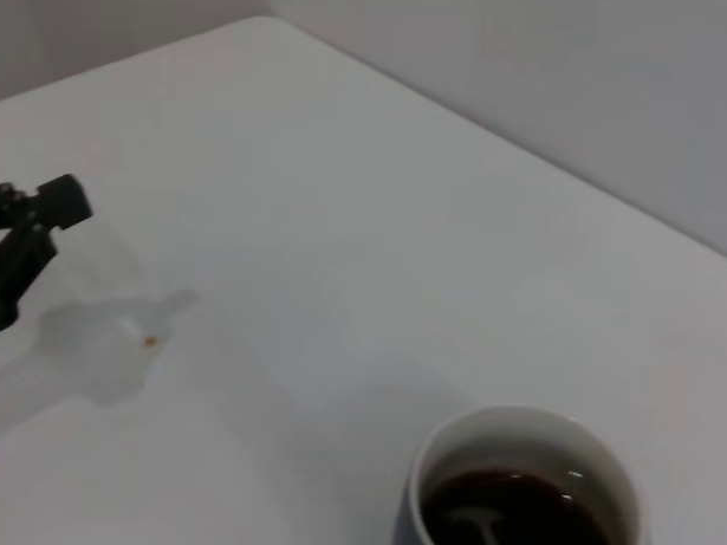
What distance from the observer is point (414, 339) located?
0.414 metres

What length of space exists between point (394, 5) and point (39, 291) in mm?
339

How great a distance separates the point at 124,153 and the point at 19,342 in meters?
0.193

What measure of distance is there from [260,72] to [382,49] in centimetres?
11.6

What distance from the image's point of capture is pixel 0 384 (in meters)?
0.398

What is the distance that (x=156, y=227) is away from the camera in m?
0.493

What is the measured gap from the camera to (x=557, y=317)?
1.394 ft

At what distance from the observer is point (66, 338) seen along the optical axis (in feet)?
1.382

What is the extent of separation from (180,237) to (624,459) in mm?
307

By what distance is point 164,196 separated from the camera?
1.703 ft

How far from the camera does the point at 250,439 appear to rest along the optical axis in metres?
0.368

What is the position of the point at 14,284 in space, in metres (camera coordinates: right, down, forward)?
(-0.131, 0.004, 0.273)

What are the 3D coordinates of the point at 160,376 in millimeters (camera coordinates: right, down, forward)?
(-112, 58, 399)

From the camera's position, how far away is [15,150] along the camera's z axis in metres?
0.566

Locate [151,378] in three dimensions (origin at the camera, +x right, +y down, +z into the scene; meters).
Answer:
(-0.117, 0.059, 0.399)

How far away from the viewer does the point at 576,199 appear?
50.5 cm

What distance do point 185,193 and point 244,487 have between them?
0.247m

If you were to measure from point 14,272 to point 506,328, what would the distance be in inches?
10.33

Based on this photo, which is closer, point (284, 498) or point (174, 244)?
point (284, 498)
